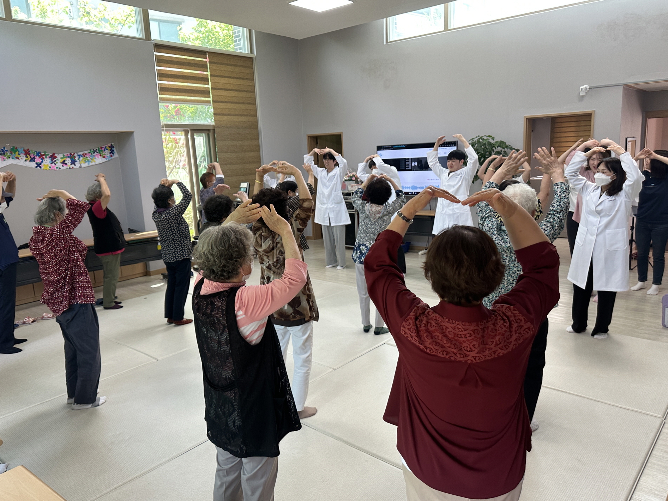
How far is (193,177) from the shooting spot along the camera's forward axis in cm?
838

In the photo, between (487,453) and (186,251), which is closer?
(487,453)

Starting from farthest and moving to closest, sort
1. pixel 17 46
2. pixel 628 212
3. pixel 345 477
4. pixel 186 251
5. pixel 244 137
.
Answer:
pixel 244 137 > pixel 17 46 > pixel 186 251 > pixel 628 212 > pixel 345 477

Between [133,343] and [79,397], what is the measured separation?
1.24 meters

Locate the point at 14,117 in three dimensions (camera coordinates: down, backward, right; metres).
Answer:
(-1.64, -5.86, -3.95)

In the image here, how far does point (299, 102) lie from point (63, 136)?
4.53 meters

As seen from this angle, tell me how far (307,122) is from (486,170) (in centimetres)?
436

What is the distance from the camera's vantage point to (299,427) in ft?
6.12

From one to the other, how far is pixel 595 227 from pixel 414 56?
5016 mm

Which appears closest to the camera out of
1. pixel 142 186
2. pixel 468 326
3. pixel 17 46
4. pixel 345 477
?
pixel 468 326

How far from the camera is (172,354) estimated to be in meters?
4.24

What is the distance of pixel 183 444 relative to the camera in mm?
2837

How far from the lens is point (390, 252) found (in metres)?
1.44

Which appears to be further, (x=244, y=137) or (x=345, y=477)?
(x=244, y=137)

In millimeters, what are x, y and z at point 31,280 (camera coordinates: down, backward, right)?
(371, -5781, -3711)

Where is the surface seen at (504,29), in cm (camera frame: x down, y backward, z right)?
(-324, -697, 250)

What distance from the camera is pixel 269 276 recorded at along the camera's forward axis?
9.29 ft

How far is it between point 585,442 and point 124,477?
102 inches

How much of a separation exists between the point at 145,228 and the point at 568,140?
747 centimetres

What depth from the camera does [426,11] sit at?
25.2 feet

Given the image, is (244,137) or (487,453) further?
(244,137)

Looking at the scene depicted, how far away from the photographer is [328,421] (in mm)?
3005

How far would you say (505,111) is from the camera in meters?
7.16
